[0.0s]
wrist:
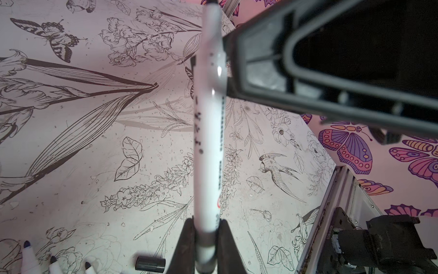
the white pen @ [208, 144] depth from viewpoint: 6.7 centimetres
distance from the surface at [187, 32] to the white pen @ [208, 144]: 49.9 centimetres
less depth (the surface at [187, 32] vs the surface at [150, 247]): the surface at [150, 247]
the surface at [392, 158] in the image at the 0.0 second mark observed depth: 54.7 centimetres
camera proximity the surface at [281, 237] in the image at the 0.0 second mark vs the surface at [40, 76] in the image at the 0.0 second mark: the surface at [40, 76] in the image at the 0.0 second mark
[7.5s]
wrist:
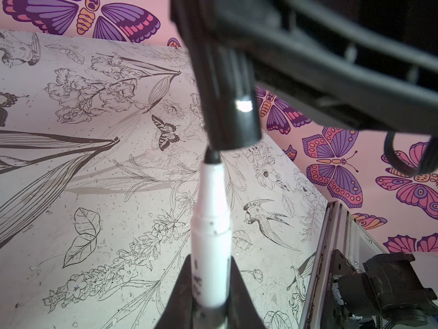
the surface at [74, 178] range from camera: 25.0 centimetres
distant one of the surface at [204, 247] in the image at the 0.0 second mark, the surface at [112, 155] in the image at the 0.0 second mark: the surface at [112, 155] in the image at the 0.0 second mark
